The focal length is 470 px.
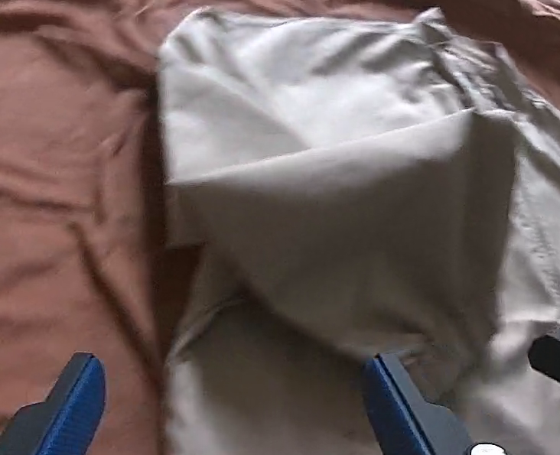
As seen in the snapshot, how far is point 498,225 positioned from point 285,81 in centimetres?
20.8

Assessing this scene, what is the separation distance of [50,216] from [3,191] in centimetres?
3.5

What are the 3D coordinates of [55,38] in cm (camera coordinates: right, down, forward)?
(-17.8, -15.5, 32.8)

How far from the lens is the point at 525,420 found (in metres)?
0.272

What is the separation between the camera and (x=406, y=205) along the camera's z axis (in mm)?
252

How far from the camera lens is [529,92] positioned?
1.848ft

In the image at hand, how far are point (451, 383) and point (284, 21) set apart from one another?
366 millimetres

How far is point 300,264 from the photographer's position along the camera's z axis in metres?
0.242

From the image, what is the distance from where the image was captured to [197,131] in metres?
0.286

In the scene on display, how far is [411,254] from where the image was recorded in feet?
0.850

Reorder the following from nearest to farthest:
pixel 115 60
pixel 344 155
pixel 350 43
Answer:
pixel 344 155, pixel 115 60, pixel 350 43

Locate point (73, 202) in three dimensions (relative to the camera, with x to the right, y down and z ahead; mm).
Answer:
(-120, -15, 255)

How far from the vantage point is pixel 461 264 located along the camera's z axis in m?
0.271

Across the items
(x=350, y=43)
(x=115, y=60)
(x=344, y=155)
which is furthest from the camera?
(x=350, y=43)

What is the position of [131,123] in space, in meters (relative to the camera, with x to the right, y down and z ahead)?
(-0.101, -0.072, 0.306)

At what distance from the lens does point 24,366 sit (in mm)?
192

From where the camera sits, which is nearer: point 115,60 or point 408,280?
point 408,280

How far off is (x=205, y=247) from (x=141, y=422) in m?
0.095

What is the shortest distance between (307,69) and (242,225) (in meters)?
0.221

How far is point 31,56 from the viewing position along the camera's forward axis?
1.027 feet

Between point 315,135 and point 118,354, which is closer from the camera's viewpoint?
point 118,354

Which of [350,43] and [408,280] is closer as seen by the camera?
[408,280]

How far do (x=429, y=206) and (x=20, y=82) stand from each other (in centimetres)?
29.1
